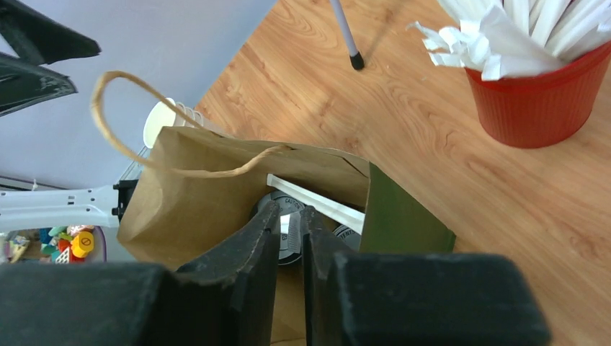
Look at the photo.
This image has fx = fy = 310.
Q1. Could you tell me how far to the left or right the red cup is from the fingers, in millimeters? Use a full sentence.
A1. The side-to-side move that centers the gripper on the red cup is 206mm to the right.

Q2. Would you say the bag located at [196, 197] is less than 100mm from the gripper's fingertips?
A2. no

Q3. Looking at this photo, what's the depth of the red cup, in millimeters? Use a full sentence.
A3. Looking through the camera, the red cup is about 266mm away.

